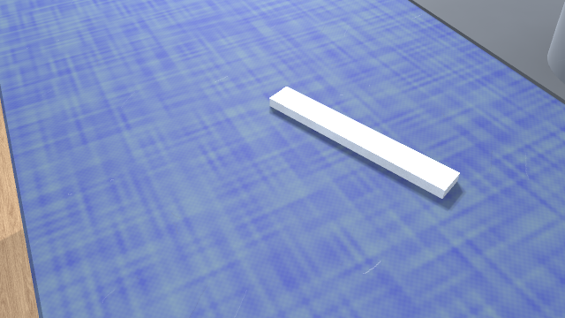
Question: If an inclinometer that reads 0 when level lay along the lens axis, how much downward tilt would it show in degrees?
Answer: 44°

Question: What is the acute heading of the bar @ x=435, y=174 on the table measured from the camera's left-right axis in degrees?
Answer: 42°

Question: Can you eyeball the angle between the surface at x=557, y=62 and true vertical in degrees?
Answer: 5°

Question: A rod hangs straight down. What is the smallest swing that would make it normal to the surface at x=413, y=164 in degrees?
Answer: 0°

